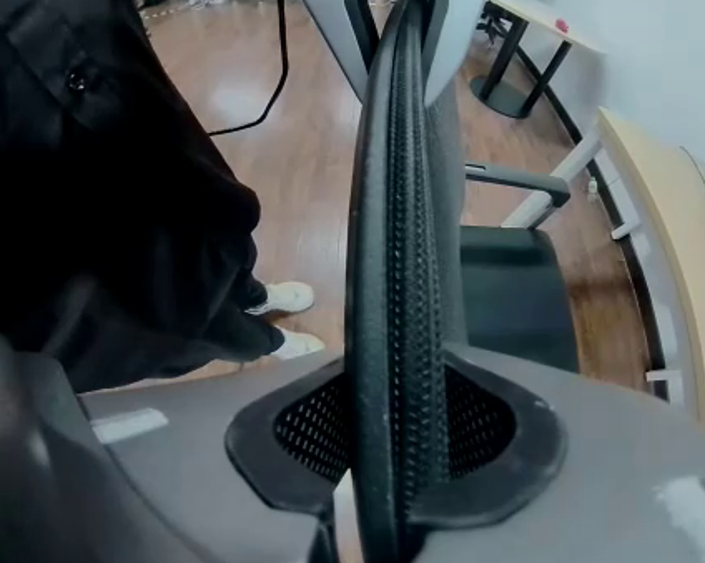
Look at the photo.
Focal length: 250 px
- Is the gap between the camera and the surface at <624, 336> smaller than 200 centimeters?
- yes
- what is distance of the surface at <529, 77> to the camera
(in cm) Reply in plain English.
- It's 151.9 centimeters away.
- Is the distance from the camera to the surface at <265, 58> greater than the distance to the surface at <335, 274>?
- yes
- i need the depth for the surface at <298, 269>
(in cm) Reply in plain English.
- Maybe 107.4 centimeters.
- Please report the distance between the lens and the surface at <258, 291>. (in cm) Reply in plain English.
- Its depth is about 93.3 centimeters.
